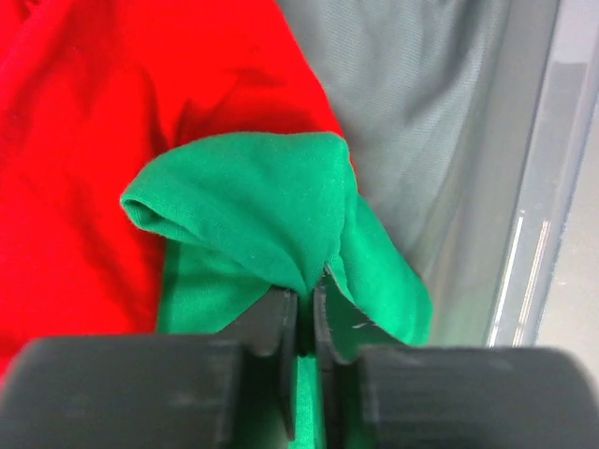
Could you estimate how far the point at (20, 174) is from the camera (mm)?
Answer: Roughly 150 mm from the viewpoint.
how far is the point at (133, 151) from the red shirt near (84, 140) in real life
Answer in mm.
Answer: ~19 mm
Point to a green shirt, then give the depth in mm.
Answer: (270, 215), 129 mm
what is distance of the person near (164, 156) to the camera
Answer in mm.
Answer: I don't see the person anywhere in the frame.
